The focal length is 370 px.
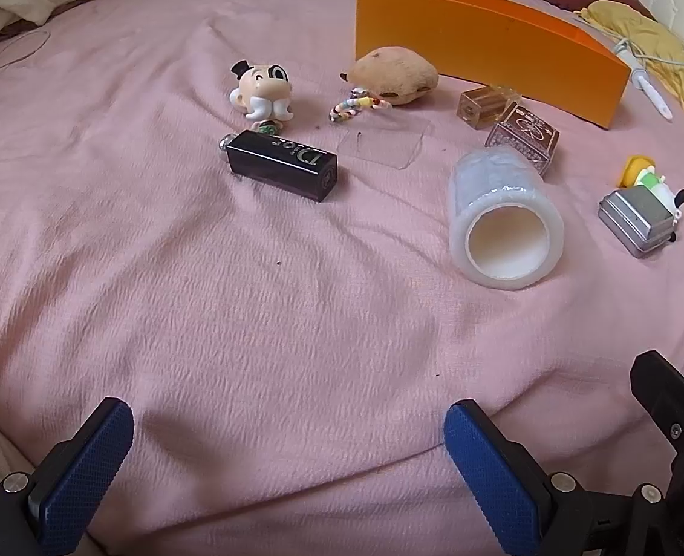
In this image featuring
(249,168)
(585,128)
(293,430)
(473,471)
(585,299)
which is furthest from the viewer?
(585,128)

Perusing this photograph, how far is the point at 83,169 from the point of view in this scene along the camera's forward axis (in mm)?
163

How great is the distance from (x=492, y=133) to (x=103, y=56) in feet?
1.221

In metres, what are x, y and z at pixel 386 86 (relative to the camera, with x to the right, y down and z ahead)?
(0.030, -0.117, 0.206)

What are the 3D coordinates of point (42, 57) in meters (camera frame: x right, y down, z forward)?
(-0.387, -0.314, 0.314)

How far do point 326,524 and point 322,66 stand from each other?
0.287 meters

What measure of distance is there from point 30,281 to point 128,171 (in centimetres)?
7.9

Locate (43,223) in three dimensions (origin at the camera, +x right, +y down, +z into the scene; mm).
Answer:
(-137, -28, 131)

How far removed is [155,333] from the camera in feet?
0.384

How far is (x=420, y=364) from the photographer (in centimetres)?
12.3

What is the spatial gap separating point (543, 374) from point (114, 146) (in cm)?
24.0

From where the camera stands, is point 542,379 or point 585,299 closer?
point 542,379

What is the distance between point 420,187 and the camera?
176 millimetres

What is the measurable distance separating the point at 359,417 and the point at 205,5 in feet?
1.766

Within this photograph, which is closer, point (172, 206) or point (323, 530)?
point (323, 530)

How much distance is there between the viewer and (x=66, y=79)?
0.249 m

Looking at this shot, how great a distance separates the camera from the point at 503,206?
4.57 inches

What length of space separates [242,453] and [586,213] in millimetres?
218

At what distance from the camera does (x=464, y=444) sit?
3.75 inches

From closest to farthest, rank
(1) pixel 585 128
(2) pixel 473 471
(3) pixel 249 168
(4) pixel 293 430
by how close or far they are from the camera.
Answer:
1. (2) pixel 473 471
2. (4) pixel 293 430
3. (3) pixel 249 168
4. (1) pixel 585 128

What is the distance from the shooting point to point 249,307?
127 mm

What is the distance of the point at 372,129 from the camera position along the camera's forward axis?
0.670 feet

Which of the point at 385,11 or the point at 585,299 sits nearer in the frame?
the point at 585,299
